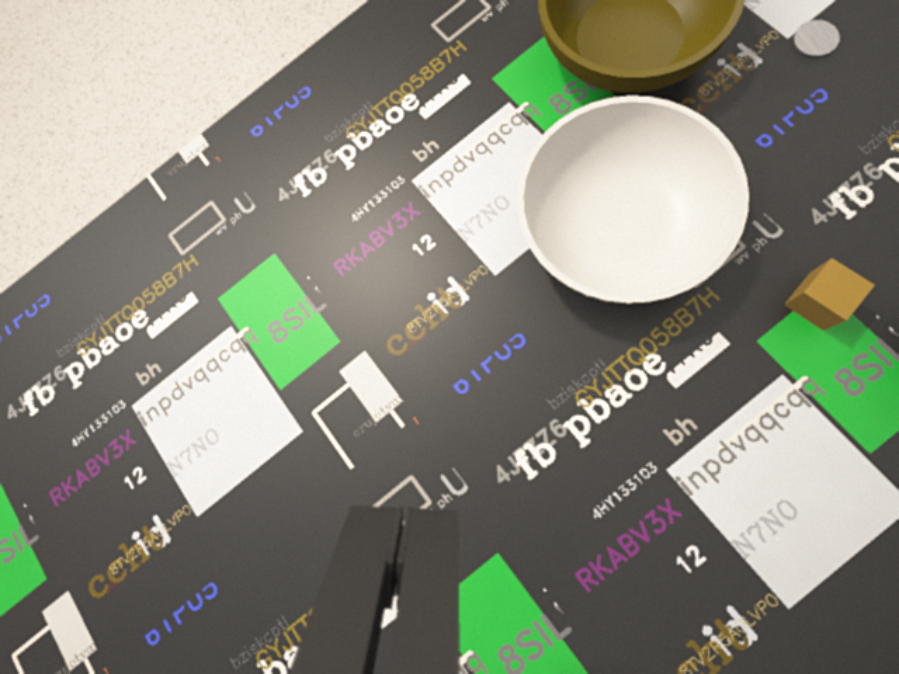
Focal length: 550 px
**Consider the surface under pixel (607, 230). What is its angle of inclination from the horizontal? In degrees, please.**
0

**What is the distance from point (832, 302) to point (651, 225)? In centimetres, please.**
9

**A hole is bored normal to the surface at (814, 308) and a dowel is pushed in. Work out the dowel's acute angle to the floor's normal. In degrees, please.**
89

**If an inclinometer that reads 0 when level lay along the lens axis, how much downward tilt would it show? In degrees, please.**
75

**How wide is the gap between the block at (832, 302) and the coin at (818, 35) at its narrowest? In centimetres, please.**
12

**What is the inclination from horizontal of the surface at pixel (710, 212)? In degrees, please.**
50

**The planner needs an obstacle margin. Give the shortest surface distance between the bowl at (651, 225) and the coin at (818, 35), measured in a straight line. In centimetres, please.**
8

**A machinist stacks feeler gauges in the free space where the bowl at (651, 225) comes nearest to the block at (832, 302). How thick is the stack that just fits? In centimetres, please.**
4

